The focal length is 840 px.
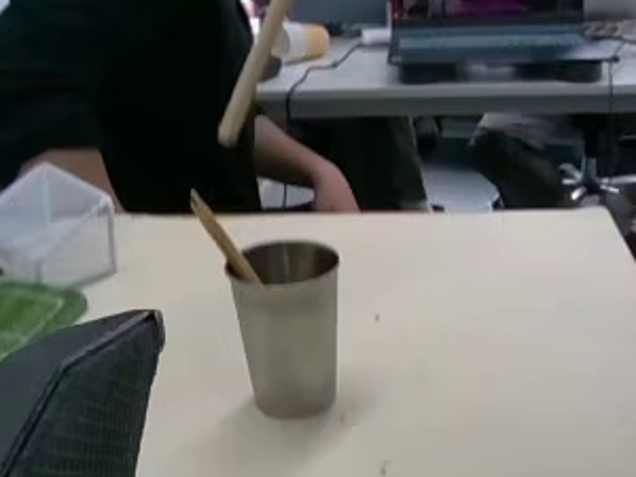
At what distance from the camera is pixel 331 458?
0.44m

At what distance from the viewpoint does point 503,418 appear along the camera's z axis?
45.9 cm

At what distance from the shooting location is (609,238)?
2.262 feet

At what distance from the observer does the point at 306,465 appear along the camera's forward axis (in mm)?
435

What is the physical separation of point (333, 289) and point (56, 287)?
11.19 inches

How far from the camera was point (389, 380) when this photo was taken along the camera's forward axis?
0.51 m

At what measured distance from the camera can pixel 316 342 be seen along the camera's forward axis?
46.2cm

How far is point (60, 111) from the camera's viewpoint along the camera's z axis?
2.837 ft

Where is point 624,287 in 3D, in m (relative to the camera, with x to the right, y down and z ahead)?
(0.225, 0.036, 0.601)

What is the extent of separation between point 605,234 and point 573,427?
29.3 centimetres

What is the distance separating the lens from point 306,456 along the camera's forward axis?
0.44 meters

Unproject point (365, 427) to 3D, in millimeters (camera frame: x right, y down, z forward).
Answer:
(26, 106, 463)

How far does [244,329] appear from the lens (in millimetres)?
473

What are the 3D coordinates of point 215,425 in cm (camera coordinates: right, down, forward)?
(-5.8, 10.6, 47.4)
